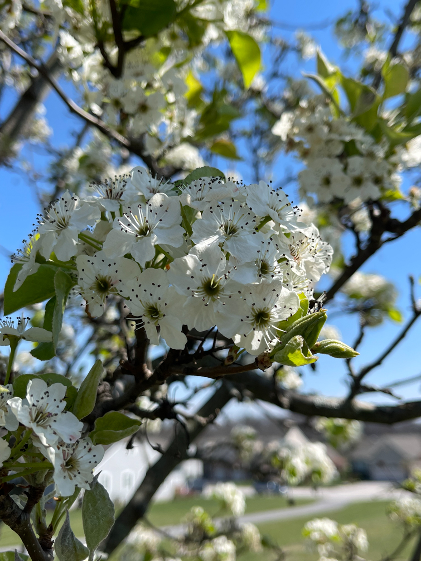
What does the white flower at x=204, y=286 measure lengthwise? (in centimeters) Reply in plain English. -> 2.1 cm or so.
Can you estimate how long the flower cluster at x=186, y=255 is? (in centimeters) Reply in plain English. -> around 8.1 cm
